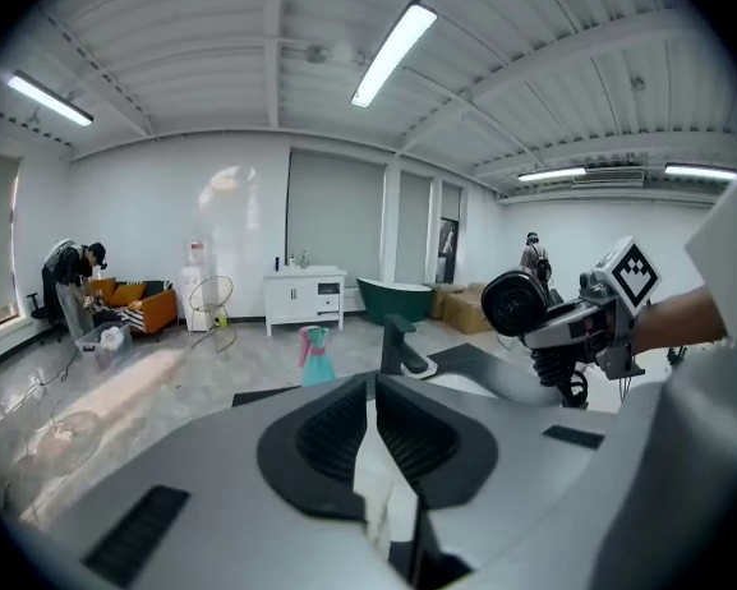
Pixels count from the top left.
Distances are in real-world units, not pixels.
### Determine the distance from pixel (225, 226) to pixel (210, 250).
Roughly 38cm in a straight line.

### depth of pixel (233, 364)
157cm, roughly.

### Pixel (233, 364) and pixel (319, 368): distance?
About 176cm, straight-line.

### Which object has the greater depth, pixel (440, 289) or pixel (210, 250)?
Pixel (440, 289) is deeper.

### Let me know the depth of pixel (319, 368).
About 38cm.

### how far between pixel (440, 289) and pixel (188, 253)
approx 357cm

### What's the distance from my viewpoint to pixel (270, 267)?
Close to 244cm.

